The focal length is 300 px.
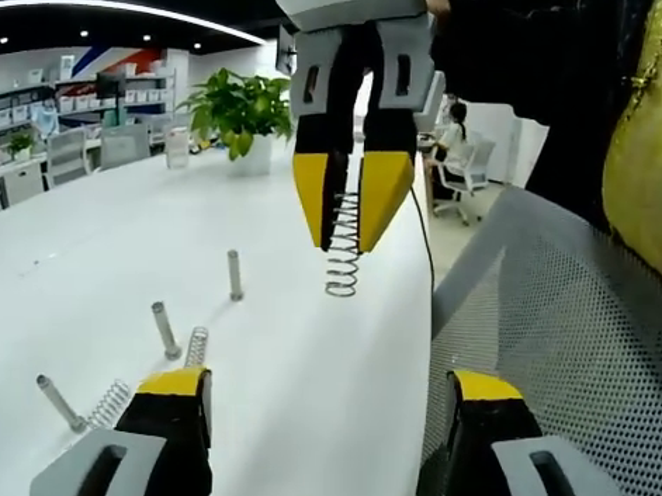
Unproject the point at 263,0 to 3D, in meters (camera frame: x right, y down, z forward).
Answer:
(-1.111, -3.969, 3.471)

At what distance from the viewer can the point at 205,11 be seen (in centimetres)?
349.2

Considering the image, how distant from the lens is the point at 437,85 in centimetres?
12.2

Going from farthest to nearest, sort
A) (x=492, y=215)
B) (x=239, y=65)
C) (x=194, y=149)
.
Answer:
(x=239, y=65) > (x=194, y=149) > (x=492, y=215)

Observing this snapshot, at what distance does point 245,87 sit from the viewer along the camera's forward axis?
0.722m

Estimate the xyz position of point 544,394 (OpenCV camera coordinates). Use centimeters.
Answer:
(13.6, 9.6, 13.7)

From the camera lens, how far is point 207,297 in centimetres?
32.1

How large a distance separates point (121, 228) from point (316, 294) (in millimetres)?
407

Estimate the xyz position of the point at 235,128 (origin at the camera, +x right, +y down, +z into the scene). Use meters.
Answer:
(-0.264, -0.326, 0.741)

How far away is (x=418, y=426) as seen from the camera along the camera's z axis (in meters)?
0.192

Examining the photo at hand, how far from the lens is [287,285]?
0.358 m

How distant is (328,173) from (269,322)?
199 millimetres

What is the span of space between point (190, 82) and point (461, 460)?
722.2cm

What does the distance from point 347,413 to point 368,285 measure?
0.620ft

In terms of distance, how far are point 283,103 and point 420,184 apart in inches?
19.69

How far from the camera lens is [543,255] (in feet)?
0.710

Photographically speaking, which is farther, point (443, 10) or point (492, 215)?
point (492, 215)

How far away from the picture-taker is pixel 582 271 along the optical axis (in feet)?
0.530

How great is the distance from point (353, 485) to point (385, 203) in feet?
0.577

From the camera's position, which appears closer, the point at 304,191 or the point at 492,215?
the point at 304,191

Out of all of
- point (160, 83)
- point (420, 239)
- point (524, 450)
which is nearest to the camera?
point (524, 450)

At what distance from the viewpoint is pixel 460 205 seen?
319.0cm
